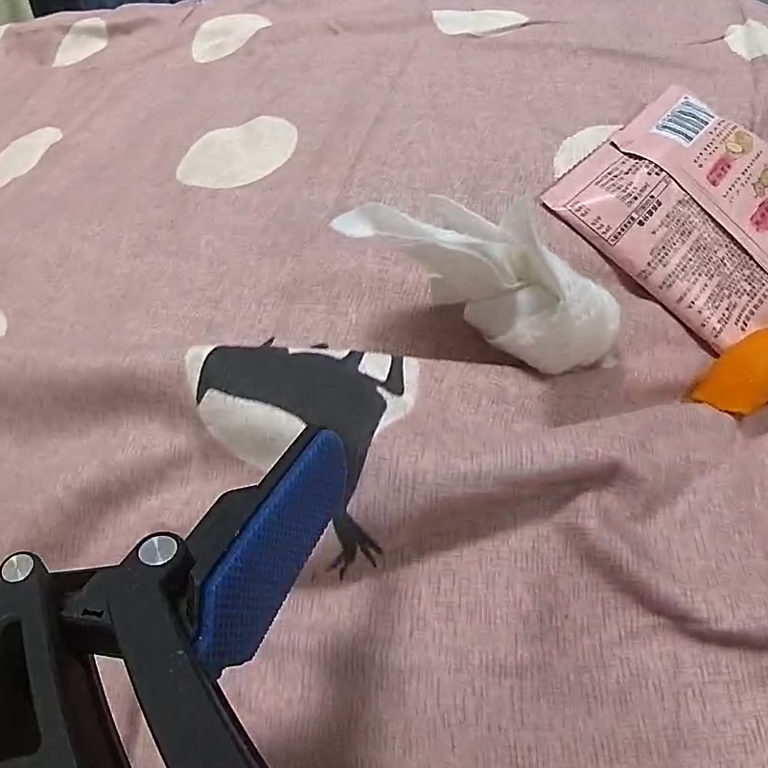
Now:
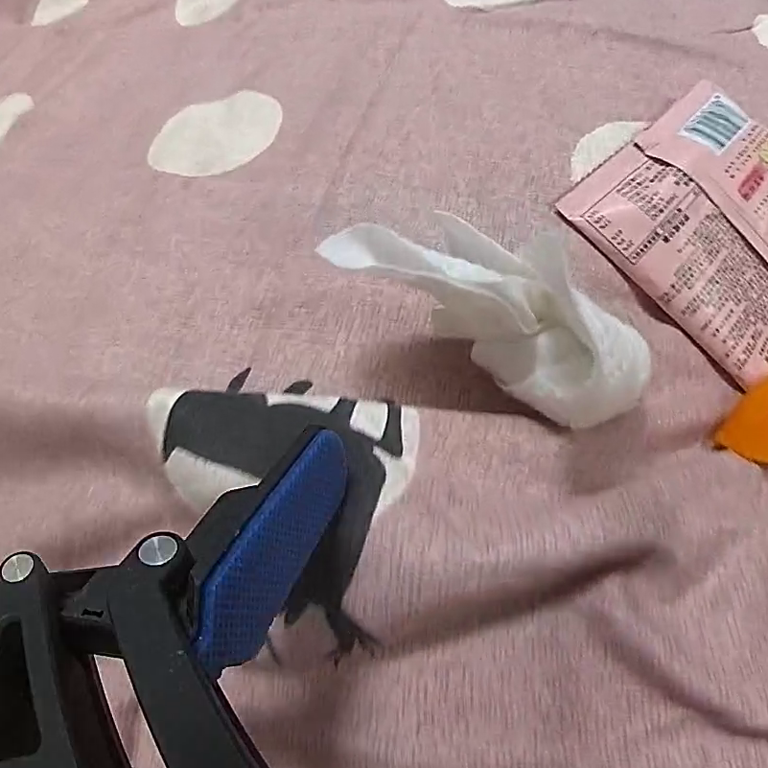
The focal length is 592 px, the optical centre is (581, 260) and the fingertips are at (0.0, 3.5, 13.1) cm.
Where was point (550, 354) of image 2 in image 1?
[529, 307]
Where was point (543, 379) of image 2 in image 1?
[523, 329]
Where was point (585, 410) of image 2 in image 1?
[559, 352]
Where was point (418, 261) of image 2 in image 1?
[415, 230]
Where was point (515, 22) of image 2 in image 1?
[504, 45]
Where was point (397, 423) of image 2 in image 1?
[399, 369]
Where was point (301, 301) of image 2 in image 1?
[318, 281]
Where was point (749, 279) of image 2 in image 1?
[721, 257]
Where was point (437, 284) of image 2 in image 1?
[431, 249]
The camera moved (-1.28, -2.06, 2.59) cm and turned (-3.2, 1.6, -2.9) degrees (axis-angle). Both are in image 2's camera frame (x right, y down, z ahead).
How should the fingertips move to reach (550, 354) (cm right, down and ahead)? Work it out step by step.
Match in image 1: (529, 307)
Lens distortion: small
With the camera's turn undone = (529, 307) rotated by (3.2, -1.6, 2.9) degrees = (511, 271)
Disparity in y = 271 − 354 = -83 px
Pixels from centre = 271 − 260 = 11 px
Depth = (focal length × move down − pixels from centre × move ahead) ÷ disparity = (592 × (-2.06) − 11 × 2.59) ÷ (-83) = (-1219.52 − 28.49) ÷ (-83) = -1248.01 ÷ (-83) = 15.0 cm
Right of the camera = (x − centre x) × depth ÷ focal length = (550 − 581) × 15.0 ÷ 592 = -0.8 cm
Down from the camera = (y − centre y) × depth ÷ focal length = (354 − 260) × 15.0 ÷ 592 = 2.4 cm
Offset = (right, down, depth) − fingertips = (-0.8, 2.4, 15.0) − (0.0, 3.5, 13.1) = (-0.8, -1.1, 1.9) cm
Between the fingers? no
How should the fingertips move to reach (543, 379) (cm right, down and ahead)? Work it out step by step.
Match in image 1: (523, 329)
Lens distortion: small
With the camera's turn undone = (523, 329) rotated by (3.2, -1.6, 2.9) degrees = (504, 292)
Disparity in y = 292 − 379 = -87 px
Pixels from centre = 292 − 260 = 32 px
Depth = (focal length × move down − pixels from centre × move ahead) ÷ disparity = (592 × (-2.06) − 32 × 2.59) ÷ (-87) = (-1219.52 − 82.88) ÷ (-87) = -1302.4 ÷ (-87) = 15.0 cm
Right of the camera = (x − centre x) × depth ÷ focal length = (543 − 581) × 15.0 ÷ 592 = -1.0 cm
Down from the camera = (y − centre y) × depth ÷ focal length = (379 − 260) × 15.0 ÷ 592 = 3.0 cm
Offset = (right, down, depth) − fingertips = (-1.0, 3.0, 15.0) − (0.0, 3.5, 13.1) = (-1.0, -0.5, 1.9) cm
Between the fingers? no
